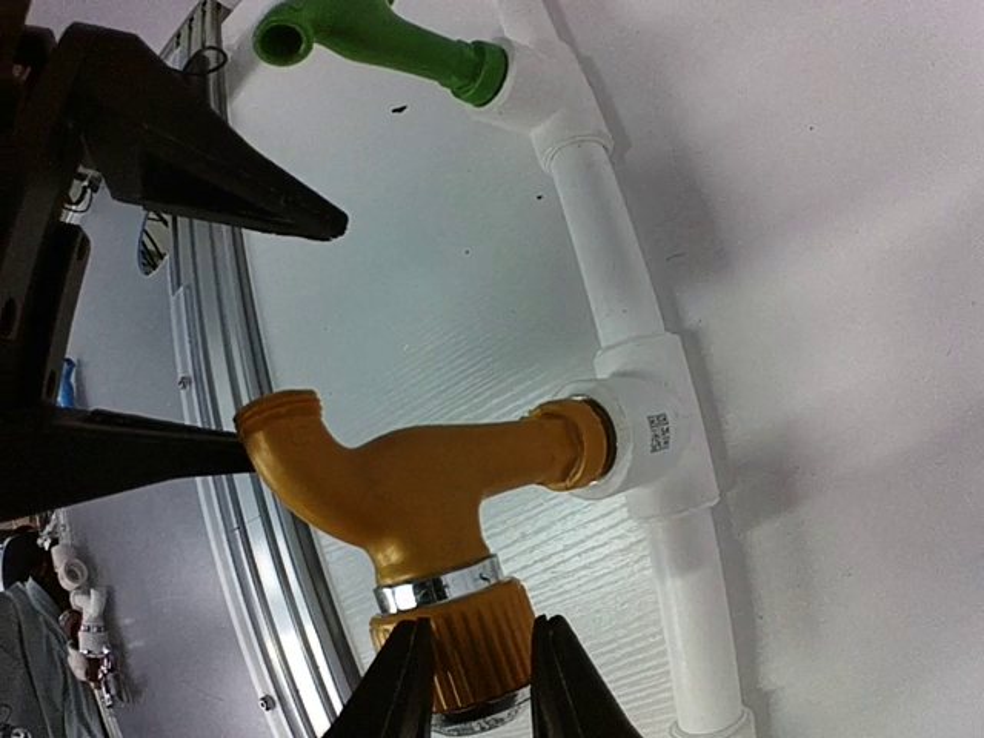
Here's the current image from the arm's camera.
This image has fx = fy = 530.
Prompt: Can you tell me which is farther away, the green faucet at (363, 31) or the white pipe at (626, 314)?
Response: the white pipe

